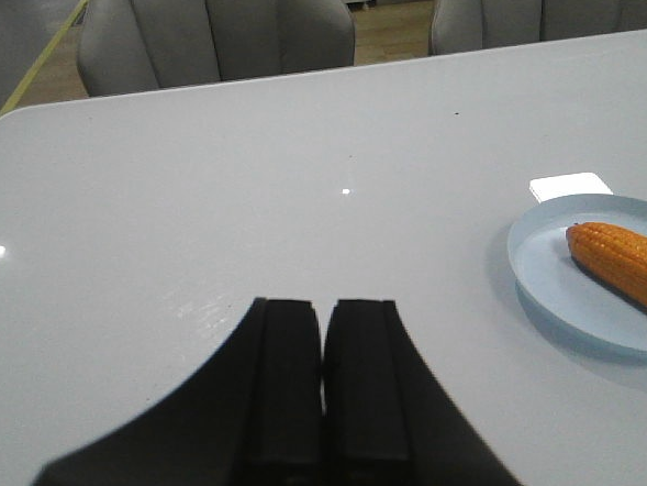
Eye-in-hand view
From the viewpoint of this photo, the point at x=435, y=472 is 2.8 in away.
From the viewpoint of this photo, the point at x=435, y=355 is 16.3 in away.
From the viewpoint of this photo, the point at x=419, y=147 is 25.0 in away.
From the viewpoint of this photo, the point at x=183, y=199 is 23.2 in away.
